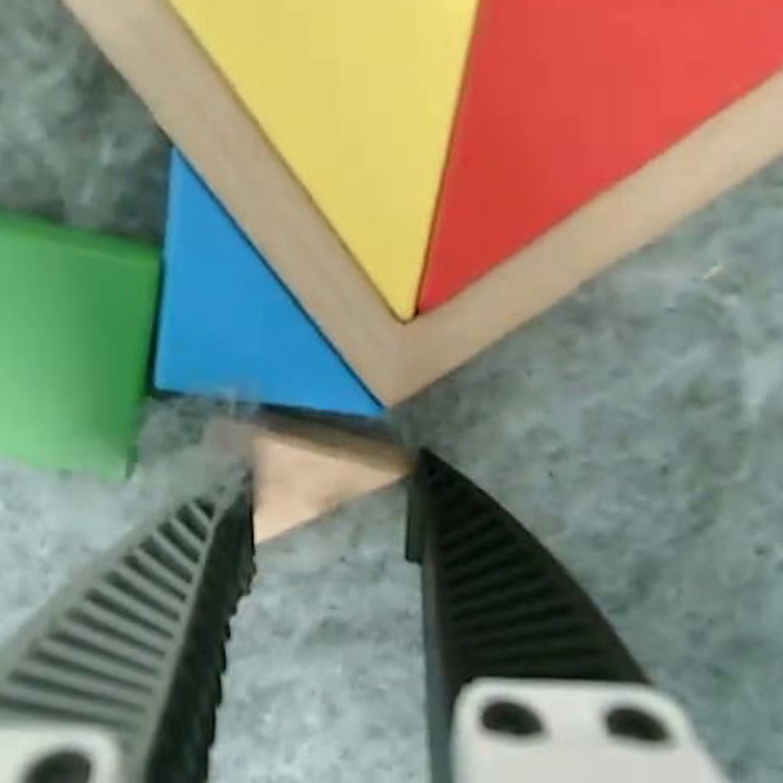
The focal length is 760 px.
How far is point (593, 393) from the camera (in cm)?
11.3
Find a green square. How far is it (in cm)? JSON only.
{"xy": [14, 333], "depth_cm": 9.8}
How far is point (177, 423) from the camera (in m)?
0.111
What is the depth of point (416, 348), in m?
0.102
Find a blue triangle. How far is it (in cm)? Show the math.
Position in the image: (241, 308)
Edges: (153, 381), (279, 279)
Size in the image = √((279 − 153)² + (381 − 279)²) = 162 px
Physical size ≈ 2.2 cm
Depth = focal length × physical size ÷ size in the image = 760 × 2.2 ÷ 162 = 10.3 cm
